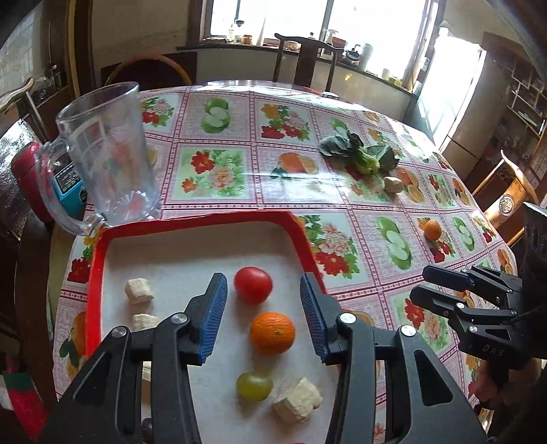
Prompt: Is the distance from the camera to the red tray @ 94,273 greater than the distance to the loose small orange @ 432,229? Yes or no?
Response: no

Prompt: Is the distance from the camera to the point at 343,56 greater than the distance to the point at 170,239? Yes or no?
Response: yes

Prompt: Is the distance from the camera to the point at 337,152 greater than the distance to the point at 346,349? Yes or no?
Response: yes

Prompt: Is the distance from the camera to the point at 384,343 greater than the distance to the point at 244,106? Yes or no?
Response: no

